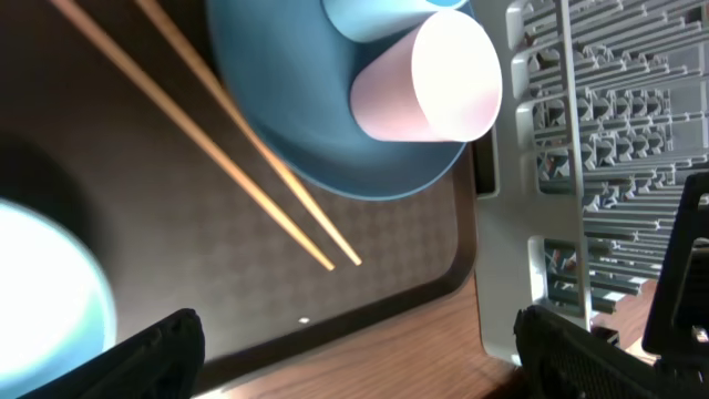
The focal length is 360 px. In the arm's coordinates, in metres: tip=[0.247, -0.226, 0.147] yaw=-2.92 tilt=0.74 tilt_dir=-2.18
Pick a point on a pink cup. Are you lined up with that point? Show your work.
Pink cup: pixel (427, 90)
Spot straight below the gripper: (219, 256)
Offset right in the image ≈ 0.089 m
Offset up in the image ≈ 0.097 m
Image right, in the arm's axes = (cos(yaw), sin(yaw)) = (cos(-2.92), sin(-2.92)) = (-0.976, -0.220)
Image up, in the arm's axes = (-sin(yaw), cos(yaw)) = (0.220, -0.976)
Move = offset right × image right + offset up × image up = 0.089 × (-0.976, -0.220) + 0.097 × (0.220, -0.976) = (-0.066, -0.114) m
Target = tip + move = (0.247, -0.226) + (-0.066, -0.114) = (0.181, -0.340) m
Distance to move = √((-0.066)² + (-0.114)²) = 0.132 m
Lined up (within 0.02 m)? 0.132 ≥ 0.02, so no
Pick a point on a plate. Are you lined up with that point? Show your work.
Plate: pixel (291, 64)
Spot straight below the gripper: (219, 256)
Offset right in the image ≈ 0.045 m
Offset up in the image ≈ 0.127 m
Image right, in the arm's axes = (cos(yaw), sin(yaw)) = (cos(-2.92), sin(-2.92)) = (-0.976, -0.220)
Image up, in the arm's axes = (-sin(yaw), cos(yaw)) = (0.220, -0.976)
Move = offset right × image right + offset up × image up = 0.045 × (-0.976, -0.220) + 0.127 × (0.220, -0.976) = (-0.016, -0.134) m
Target = tip + move = (0.247, -0.226) + (-0.016, -0.134) = (0.231, -0.360) m
Distance to move = √((-0.016)² + (-0.134)²) = 0.135 m
Lined up (within 0.02 m)? 0.135 ≥ 0.02, so no
